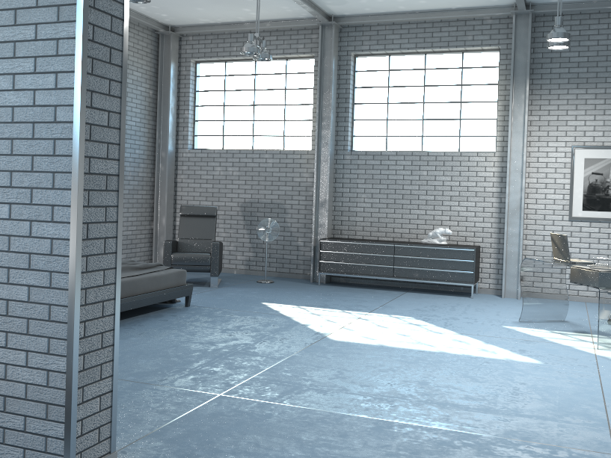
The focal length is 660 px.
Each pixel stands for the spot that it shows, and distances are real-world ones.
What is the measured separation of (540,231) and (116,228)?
7223mm

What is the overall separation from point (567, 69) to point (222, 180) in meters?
5.49

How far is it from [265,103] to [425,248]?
11.9ft

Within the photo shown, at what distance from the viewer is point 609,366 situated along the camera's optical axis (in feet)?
17.6

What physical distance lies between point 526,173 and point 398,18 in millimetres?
2890

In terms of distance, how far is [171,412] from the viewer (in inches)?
157

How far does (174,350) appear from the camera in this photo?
18.1ft

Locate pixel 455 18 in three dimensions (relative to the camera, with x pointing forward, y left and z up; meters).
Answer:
(9.19, -2.12, 2.97)

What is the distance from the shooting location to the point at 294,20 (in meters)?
10.1

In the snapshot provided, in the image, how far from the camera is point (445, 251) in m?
9.03

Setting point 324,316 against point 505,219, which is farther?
point 505,219

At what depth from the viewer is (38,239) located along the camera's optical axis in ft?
9.65

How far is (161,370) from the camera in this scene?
488 centimetres

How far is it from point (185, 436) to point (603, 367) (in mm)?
3516

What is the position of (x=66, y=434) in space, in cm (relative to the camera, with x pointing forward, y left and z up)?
(291, 103, -88)

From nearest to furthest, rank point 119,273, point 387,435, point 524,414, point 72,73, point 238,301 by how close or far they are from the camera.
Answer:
point 72,73
point 119,273
point 387,435
point 524,414
point 238,301

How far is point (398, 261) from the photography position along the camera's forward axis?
30.4 feet

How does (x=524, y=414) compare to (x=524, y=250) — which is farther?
(x=524, y=250)

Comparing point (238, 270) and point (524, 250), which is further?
point (238, 270)

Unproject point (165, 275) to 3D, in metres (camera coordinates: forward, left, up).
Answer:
(7.18, 1.50, -0.49)

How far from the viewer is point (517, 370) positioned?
17.0 feet

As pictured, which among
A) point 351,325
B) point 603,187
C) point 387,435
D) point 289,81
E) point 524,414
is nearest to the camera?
point 387,435

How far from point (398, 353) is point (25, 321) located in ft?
11.2
